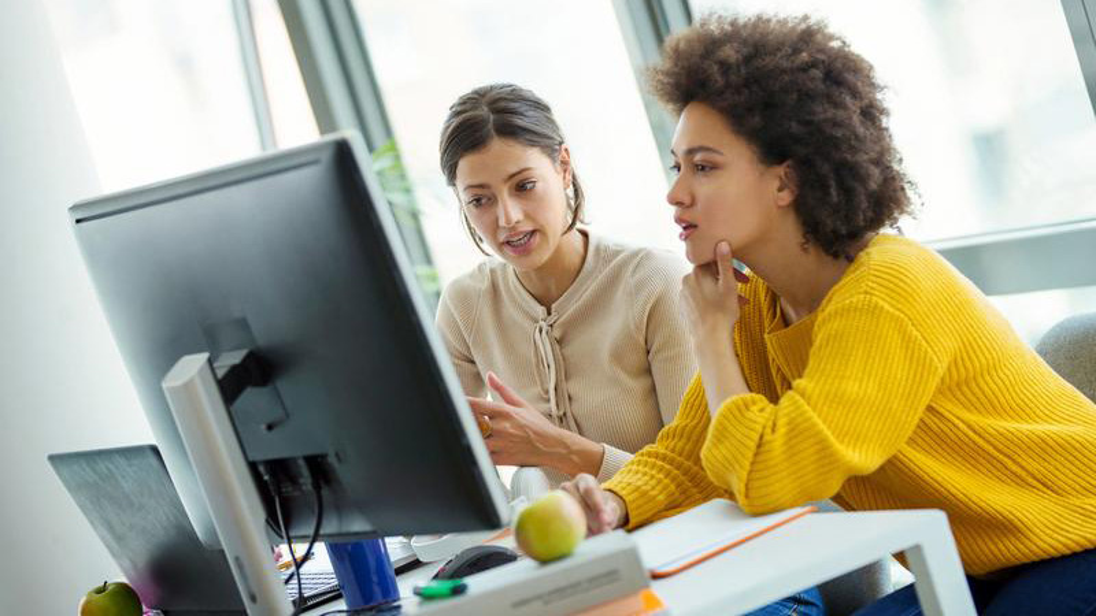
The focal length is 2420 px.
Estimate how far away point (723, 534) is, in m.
2.333
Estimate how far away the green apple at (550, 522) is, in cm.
210.2
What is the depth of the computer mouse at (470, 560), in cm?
244.3
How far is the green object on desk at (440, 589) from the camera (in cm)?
209.5
